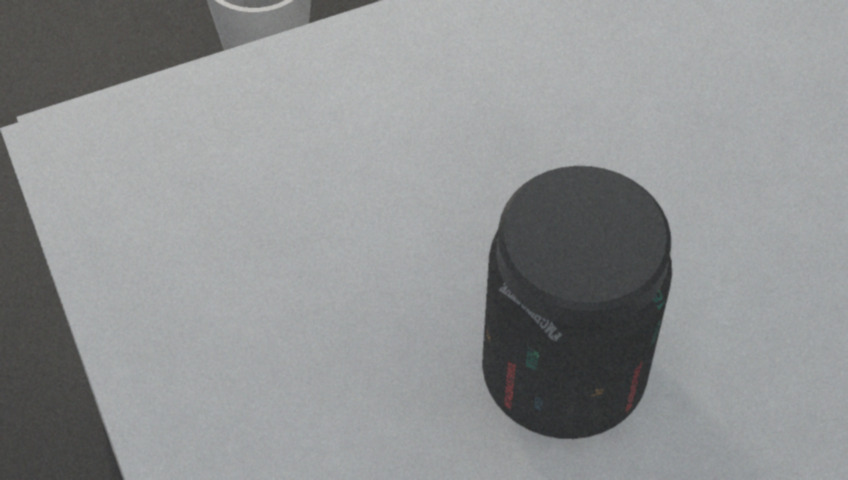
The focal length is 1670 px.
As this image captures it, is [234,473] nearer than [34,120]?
Yes

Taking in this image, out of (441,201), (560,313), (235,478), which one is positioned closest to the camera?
(560,313)

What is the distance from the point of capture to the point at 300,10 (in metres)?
1.00

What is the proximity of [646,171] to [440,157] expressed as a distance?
0.09 metres

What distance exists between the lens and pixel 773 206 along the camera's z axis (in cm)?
68.8

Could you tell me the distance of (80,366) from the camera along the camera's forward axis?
0.95m

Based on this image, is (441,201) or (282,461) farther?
(441,201)

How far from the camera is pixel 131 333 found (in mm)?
654

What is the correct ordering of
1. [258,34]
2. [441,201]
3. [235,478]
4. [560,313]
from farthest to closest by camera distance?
[258,34] → [441,201] → [235,478] → [560,313]

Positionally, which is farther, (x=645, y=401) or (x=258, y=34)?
(x=258, y=34)

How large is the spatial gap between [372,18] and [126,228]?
0.489 ft

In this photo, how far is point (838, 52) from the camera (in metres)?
0.73

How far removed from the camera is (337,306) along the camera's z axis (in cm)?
66.1

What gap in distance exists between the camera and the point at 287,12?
3.252 feet

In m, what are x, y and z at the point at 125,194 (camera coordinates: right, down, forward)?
(-0.123, -0.019, 0.690)

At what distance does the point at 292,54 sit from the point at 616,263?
23.0 centimetres

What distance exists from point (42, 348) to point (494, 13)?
1.206 ft

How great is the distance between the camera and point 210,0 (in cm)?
99.2

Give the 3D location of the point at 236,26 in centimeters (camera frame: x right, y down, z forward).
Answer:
(-11.2, -12.8, 99.8)

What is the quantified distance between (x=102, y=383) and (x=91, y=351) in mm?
15

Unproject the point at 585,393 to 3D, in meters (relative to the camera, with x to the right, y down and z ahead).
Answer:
(0.057, 0.054, 0.593)

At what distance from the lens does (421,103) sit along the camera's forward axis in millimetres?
717

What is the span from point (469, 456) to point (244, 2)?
50.6cm
